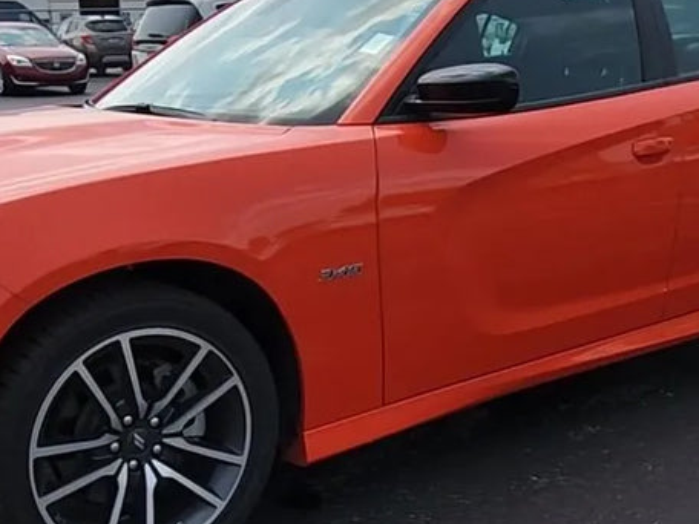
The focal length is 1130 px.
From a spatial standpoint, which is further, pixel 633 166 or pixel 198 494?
pixel 633 166

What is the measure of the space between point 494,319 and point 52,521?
1434 millimetres

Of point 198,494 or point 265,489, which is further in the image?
point 265,489

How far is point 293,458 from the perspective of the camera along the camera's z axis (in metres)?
3.16

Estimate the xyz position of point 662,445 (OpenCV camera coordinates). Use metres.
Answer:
(1.06, 0.62, 3.81)

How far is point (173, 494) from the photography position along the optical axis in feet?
9.81

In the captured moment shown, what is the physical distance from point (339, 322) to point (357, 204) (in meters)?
0.32

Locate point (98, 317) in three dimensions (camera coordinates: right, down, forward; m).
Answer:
(-0.60, 0.13, 2.70)

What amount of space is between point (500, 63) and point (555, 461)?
129cm

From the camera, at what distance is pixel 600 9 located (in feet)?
12.7

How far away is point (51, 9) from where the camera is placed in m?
49.0

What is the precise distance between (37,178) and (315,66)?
1.07m

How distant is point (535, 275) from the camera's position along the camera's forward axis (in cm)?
349

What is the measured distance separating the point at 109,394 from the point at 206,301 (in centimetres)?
34

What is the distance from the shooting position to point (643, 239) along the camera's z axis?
3780 millimetres

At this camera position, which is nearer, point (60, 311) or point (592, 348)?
point (60, 311)

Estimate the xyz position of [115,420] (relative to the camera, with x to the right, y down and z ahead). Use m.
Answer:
(-0.58, 0.40, 2.81)

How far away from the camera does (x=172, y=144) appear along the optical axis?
3098 millimetres

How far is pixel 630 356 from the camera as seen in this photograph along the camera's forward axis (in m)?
3.89

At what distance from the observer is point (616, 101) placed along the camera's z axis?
12.2ft

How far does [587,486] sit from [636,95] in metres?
1.29
